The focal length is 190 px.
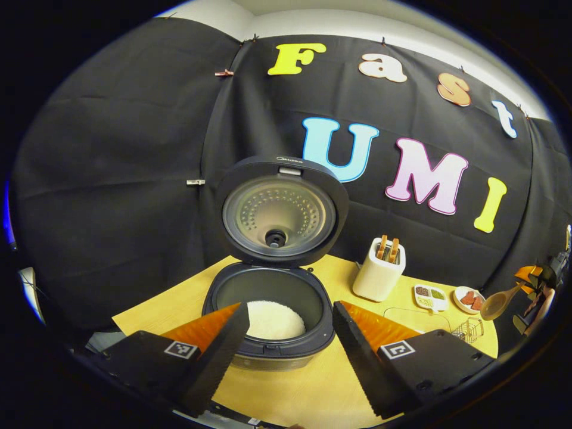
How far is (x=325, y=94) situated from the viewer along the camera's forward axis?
0.70 m

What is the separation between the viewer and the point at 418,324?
0.37 metres

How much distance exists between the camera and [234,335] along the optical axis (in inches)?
3.90

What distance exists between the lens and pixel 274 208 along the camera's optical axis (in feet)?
1.10

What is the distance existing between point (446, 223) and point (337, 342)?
2.334 ft

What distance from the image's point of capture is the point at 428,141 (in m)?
0.58

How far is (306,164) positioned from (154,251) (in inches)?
34.31

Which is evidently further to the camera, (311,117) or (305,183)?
(311,117)

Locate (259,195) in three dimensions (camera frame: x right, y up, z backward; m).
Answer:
(-0.045, 0.036, -0.315)

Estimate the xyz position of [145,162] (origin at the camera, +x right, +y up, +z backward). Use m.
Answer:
(-0.592, 0.252, -0.613)

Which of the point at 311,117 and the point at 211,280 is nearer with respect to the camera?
the point at 211,280

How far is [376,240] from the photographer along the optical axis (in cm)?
62.4

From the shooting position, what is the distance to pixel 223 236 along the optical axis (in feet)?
1.17

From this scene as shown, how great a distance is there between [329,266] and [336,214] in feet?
1.48

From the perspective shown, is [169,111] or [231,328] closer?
[231,328]

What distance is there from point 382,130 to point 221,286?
83.3 centimetres

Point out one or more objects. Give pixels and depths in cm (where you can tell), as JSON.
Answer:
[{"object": "white chopstick holder", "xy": [379, 271], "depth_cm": 47.7}, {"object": "table", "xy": [297, 387]}, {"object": "rice cooker", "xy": [273, 310], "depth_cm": 38.1}]

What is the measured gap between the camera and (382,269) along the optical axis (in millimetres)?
472
